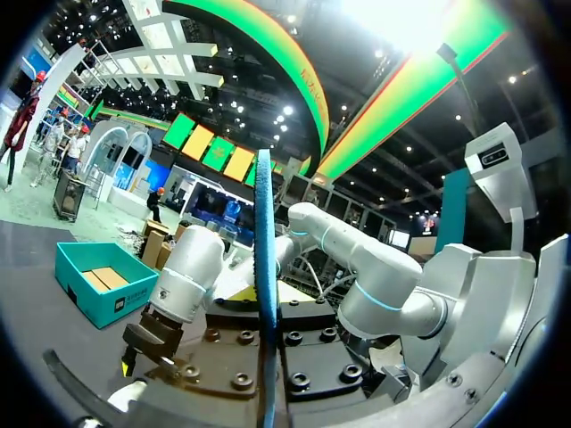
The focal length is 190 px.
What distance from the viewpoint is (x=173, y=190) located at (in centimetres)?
638.6

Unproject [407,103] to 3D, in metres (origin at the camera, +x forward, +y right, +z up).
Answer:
(2.688, 2.621, 2.222)

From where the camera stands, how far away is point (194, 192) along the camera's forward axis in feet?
21.298

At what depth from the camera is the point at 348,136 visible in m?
4.578

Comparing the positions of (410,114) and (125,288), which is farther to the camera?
(410,114)

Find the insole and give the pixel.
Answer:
(265,295)

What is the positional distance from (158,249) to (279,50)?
4361mm

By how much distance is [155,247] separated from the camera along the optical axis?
242.1cm

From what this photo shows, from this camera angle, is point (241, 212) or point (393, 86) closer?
point (393, 86)

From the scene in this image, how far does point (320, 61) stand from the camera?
358.9cm

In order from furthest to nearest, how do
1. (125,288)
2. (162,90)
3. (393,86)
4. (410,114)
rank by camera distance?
1. (162,90)
2. (410,114)
3. (393,86)
4. (125,288)

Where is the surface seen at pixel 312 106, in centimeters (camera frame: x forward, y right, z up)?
(424.8, 88.0, 273.3)

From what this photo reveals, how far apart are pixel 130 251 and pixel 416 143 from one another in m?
7.564

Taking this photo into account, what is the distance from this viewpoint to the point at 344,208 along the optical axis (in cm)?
241.6

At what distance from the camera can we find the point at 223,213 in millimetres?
6550

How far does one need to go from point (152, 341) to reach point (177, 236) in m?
3.034

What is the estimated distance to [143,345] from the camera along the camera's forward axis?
19.6 centimetres

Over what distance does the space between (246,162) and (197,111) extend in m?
3.257
